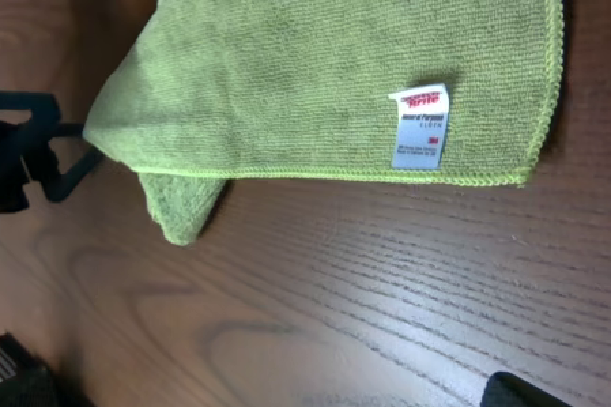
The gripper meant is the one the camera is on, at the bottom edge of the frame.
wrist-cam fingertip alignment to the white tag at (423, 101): Right: 0.063 m; up: 0.050 m.
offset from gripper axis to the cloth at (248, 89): Left: 0.009 m; up: 0.049 m.
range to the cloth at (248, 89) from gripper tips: 0.179 m.
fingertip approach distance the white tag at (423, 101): 0.111 m.
